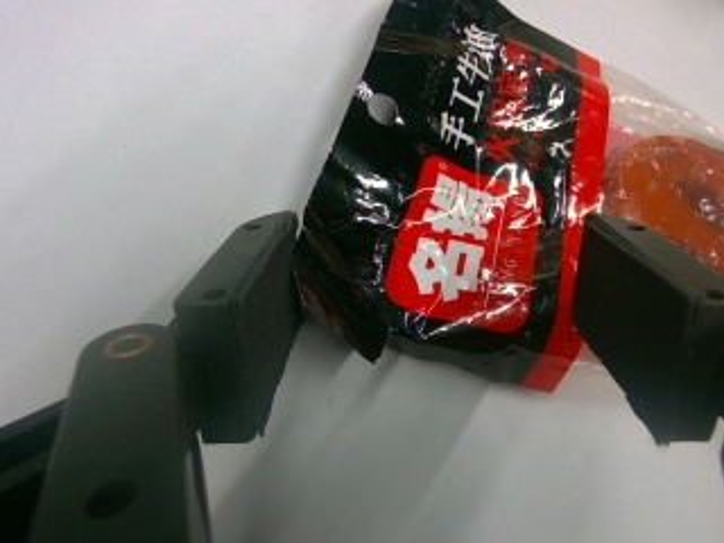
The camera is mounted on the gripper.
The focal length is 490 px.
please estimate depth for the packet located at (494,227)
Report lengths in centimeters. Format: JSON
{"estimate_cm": 11.6}
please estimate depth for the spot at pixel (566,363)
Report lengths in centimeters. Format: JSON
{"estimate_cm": 10.7}
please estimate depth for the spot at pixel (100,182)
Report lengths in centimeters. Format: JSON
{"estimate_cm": 11.7}
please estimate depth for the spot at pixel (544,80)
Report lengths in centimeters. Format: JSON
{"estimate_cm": 13.7}
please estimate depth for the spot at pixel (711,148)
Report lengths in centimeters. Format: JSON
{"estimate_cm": 13.1}
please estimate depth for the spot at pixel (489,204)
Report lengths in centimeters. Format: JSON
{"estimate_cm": 11.9}
